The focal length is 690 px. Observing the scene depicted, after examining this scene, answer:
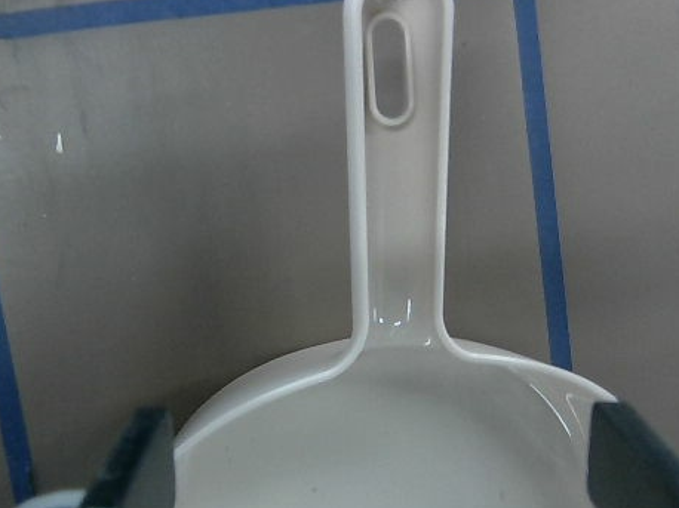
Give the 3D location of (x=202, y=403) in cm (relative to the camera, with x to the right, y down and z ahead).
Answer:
(-5.8, 6.4, 29.5)

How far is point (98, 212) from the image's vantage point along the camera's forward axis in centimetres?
27.9

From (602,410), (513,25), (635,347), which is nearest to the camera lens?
(602,410)

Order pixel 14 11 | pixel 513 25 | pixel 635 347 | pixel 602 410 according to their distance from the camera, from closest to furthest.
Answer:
pixel 602 410, pixel 14 11, pixel 513 25, pixel 635 347

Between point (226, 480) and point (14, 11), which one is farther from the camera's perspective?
point (226, 480)

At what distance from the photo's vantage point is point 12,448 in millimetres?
286

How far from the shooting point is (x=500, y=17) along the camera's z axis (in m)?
0.293

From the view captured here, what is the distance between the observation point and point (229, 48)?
27.9 cm

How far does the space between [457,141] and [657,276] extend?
0.371 ft

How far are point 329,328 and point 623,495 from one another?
181 millimetres

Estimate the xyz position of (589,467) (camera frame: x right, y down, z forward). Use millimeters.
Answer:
(52, 44, 145)

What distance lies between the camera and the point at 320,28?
283 millimetres

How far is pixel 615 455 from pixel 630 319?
8.04 inches

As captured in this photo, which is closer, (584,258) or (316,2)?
(316,2)

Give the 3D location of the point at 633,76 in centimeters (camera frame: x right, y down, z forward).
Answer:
(12.9, -7.8, 30.4)

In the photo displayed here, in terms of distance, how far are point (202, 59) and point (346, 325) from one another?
12.6 centimetres

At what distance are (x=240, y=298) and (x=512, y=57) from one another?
155 mm

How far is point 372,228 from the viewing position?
0.970 feet

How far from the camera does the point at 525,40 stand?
11.63 inches

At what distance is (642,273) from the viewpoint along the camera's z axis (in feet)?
1.038

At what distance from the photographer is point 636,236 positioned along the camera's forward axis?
0.314m

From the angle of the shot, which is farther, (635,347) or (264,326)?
(635,347)

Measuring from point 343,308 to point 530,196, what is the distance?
9.5cm
